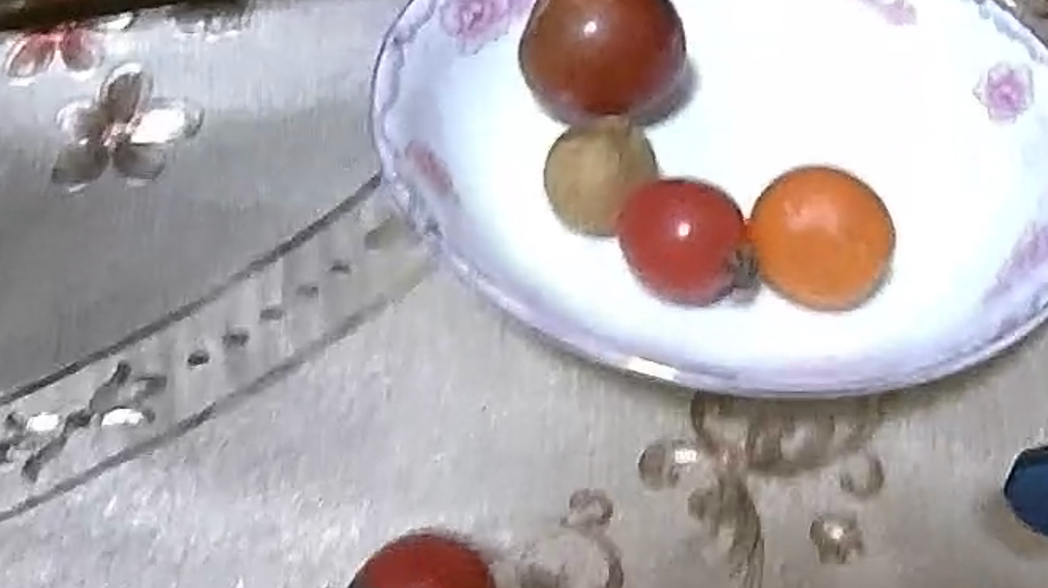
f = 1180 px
Question: Does the orange fruit seen at <818, 229> exceed the width that fits between gripper fingers opened to 4.9 cm? True or false?
Answer: false

Question: which direction in depth does the white floral plate seen at <853, 49> travel to get to the small red tomato seen at <439, 587>: farther from the camera or closer to it?
Answer: closer

Question: In the photo, does the small red tomato seen at <439, 587> lie right or left of the white floral plate seen at <853, 49>?
Answer: left

Question: In the photo, is the small red tomato seen at <439, 587> right or left of the orange fruit seen at <818, 229>?
Answer: left

Question: With the white floral plate seen at <853, 49> as the fixed target, is the orange fruit seen at <818, 229> moved down or up in the image?
Answer: up

Question: In the wrist camera image, does the dark red tomato seen at <598, 49> need to be moved right or left to be at the orange fruit seen at <818, 229>?
Answer: right

Question: quick one: in the image, would the dark red tomato seen at <598, 49> go down or up to get to the orange fruit seen at <818, 229>?
Answer: down

